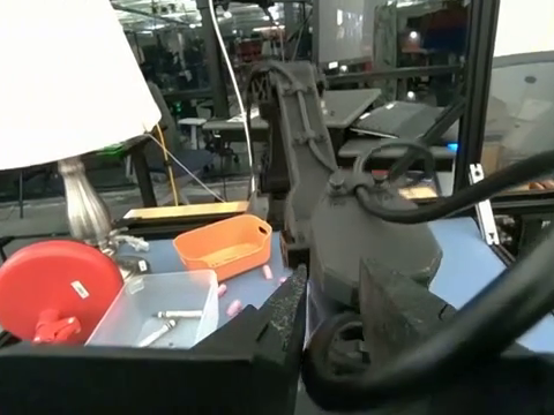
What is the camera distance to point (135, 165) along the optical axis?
7.519 feet

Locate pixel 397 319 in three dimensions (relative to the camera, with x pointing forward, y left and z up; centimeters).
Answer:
(7.3, -2.4, -2.2)

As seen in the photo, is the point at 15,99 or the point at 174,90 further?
the point at 174,90

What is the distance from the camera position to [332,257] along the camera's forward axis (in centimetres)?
17.9

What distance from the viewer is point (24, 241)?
298.6 cm

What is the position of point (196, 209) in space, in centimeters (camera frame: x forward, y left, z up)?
(91.9, 19.4, -0.5)

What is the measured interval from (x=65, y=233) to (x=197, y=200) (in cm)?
115.3

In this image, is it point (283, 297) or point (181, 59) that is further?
point (181, 59)

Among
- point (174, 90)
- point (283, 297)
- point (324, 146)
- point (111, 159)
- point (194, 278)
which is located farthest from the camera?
point (174, 90)

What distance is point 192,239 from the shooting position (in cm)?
65.9

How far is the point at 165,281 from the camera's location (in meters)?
0.531

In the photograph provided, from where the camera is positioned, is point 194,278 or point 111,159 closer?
point 194,278

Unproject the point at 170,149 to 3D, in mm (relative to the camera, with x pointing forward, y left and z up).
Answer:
(2868, 806, 441)

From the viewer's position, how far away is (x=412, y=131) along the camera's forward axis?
1059mm

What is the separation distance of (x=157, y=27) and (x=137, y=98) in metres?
3.294

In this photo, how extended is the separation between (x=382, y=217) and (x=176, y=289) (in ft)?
1.356

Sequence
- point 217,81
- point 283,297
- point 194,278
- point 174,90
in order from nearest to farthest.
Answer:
1. point 283,297
2. point 194,278
3. point 217,81
4. point 174,90

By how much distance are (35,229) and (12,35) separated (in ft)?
10.739

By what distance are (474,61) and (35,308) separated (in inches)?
29.96

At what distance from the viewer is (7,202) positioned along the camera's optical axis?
373.8cm

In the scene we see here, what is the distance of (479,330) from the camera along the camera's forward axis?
4.7 centimetres

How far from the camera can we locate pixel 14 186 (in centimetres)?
371.3

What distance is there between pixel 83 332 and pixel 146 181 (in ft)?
6.382
